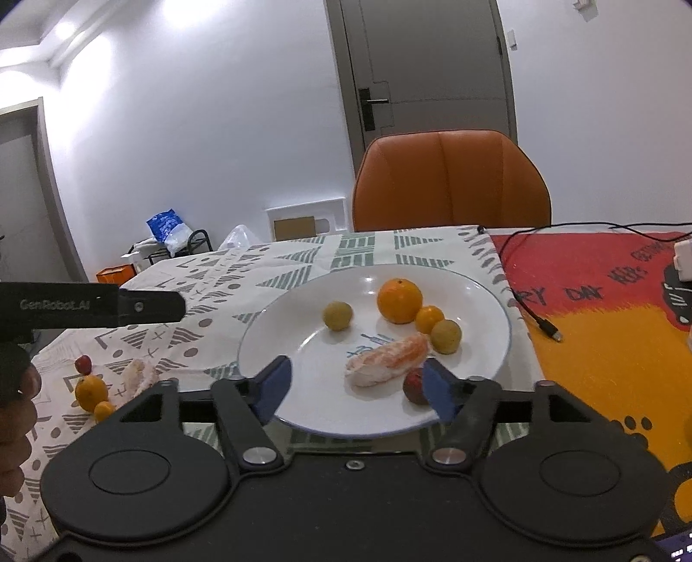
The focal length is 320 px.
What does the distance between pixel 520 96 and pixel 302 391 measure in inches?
65.65

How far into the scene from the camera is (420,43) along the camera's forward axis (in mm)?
1278

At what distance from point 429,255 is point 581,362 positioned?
0.249m

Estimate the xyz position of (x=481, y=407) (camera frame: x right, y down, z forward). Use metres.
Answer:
(0.033, 0.031, 0.074)

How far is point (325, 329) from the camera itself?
11.84 inches

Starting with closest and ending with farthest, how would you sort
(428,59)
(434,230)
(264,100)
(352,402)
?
(352,402) → (434,230) → (428,59) → (264,100)

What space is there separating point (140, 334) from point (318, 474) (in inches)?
15.53

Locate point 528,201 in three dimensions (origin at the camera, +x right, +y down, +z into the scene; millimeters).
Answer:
(406, -198, 662)

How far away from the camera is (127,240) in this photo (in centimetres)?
203.3

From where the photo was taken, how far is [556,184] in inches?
43.83

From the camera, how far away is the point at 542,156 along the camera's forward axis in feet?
3.916

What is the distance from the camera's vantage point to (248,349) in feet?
0.793

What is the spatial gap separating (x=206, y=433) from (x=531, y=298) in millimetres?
325

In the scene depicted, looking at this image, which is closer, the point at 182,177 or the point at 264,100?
the point at 264,100

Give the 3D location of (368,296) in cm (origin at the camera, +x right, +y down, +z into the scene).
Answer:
(1.3, 1.0, 31.8)

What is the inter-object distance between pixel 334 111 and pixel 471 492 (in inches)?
68.84

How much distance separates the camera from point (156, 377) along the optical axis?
263mm

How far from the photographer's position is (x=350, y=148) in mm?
1595

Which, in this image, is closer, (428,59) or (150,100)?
(428,59)

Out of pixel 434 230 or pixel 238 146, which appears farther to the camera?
pixel 238 146

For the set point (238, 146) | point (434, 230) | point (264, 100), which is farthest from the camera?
point (238, 146)

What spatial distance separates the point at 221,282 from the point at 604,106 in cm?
109.3

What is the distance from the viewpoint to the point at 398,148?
0.723 metres
